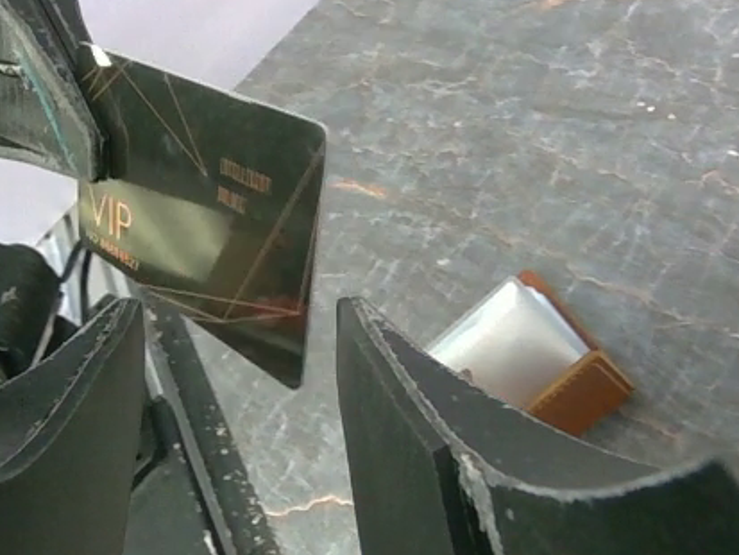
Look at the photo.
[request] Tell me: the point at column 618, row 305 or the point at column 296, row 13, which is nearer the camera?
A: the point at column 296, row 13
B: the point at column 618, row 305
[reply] B
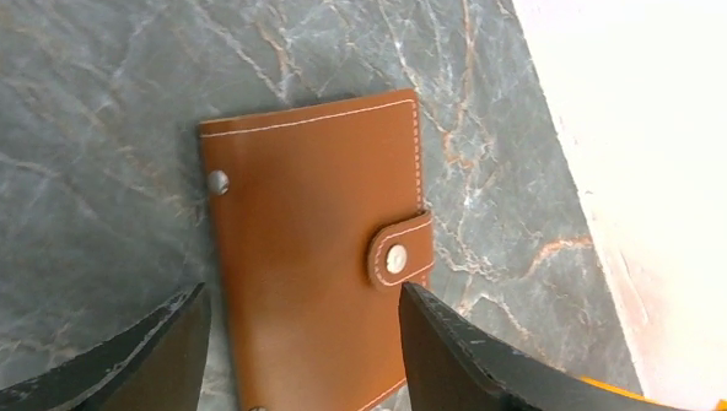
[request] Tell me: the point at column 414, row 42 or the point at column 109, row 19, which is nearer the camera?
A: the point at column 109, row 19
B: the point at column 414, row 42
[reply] A
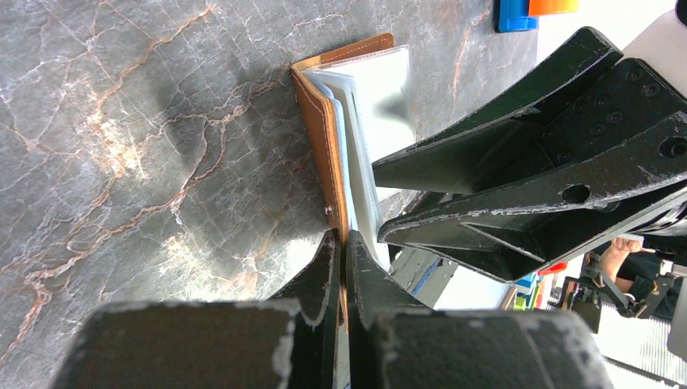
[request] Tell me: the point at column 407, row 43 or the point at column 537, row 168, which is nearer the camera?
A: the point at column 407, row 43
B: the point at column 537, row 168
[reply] B
